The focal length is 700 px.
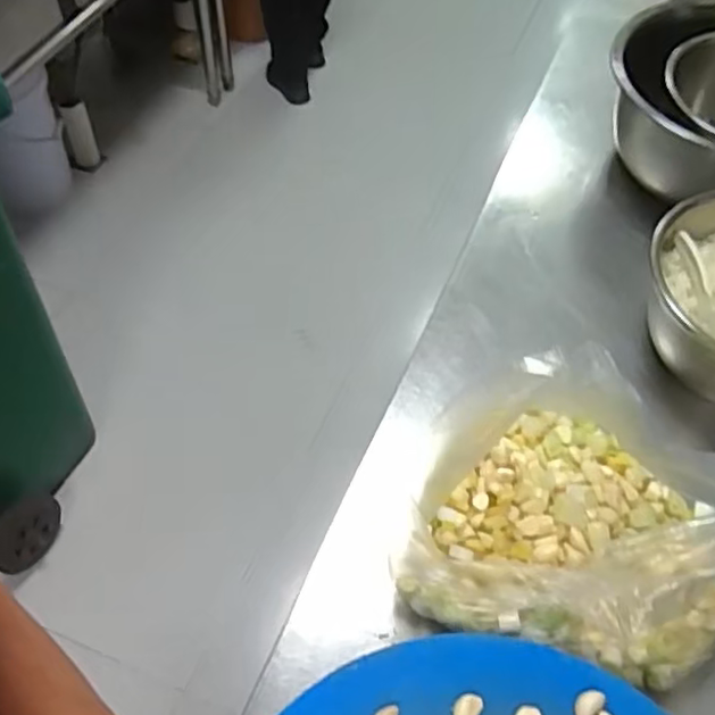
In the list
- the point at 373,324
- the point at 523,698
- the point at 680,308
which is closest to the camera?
the point at 523,698

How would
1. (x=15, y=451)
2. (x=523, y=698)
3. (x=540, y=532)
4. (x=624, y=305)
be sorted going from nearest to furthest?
(x=523, y=698)
(x=540, y=532)
(x=624, y=305)
(x=15, y=451)

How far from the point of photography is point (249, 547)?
164.4cm

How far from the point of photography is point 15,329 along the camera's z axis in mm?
1280

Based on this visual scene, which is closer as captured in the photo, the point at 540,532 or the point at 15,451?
the point at 540,532

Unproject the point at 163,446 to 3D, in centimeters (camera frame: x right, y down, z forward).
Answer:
(-51.7, 24.1, 183.6)

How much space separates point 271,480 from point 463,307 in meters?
1.062

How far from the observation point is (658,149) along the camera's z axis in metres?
0.911

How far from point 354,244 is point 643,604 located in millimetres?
1661

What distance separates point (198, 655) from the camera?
136.7 centimetres

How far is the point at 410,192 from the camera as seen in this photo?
2243 mm

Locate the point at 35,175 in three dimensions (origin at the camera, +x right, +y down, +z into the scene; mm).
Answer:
(-953, -525, 2122)

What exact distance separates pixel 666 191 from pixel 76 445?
1259mm

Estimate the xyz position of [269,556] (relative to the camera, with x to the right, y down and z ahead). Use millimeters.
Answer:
(-209, 476, 1623)

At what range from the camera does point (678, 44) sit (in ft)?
3.175

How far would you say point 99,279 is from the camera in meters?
2.001

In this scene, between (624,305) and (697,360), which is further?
(624,305)

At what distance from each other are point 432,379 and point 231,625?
0.933 m

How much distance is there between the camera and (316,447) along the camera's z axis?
5.957 feet

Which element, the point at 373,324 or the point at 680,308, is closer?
the point at 680,308

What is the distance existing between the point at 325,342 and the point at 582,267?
1.111 m

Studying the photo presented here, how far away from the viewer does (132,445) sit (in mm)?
1823

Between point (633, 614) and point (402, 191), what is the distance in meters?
1.891
